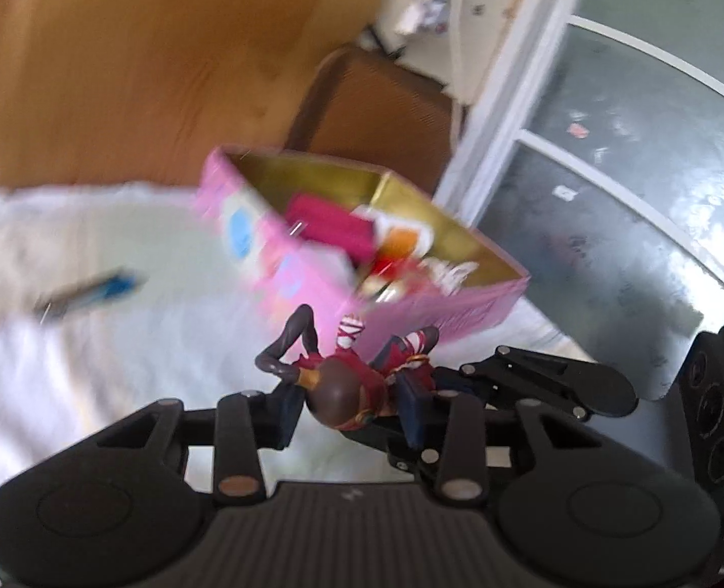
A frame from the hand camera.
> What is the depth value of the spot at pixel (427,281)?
Approx. 0.416 metres.
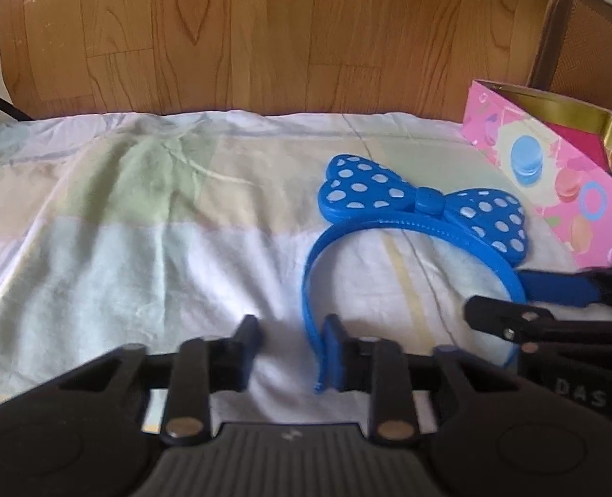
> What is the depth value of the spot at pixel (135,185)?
Approx. 0.245 metres.
